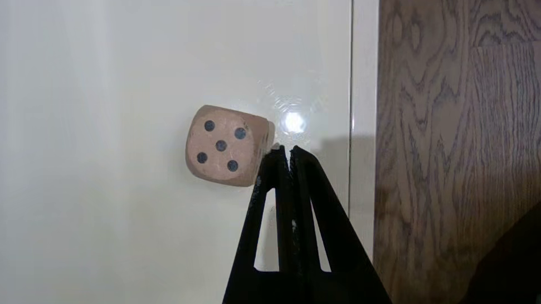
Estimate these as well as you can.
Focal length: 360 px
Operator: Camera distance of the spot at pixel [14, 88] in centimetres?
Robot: 30.6 cm.
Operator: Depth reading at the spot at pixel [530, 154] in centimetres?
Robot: Approximately 63.7 cm.
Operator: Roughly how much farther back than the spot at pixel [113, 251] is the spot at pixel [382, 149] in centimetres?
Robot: Estimated 37.3 cm.
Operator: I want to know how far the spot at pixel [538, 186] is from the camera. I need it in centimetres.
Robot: The depth is 63.7 cm.
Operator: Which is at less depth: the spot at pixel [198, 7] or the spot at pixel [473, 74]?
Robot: The spot at pixel [198, 7] is in front.
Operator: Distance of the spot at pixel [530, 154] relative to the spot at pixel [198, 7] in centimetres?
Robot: 62.1 cm
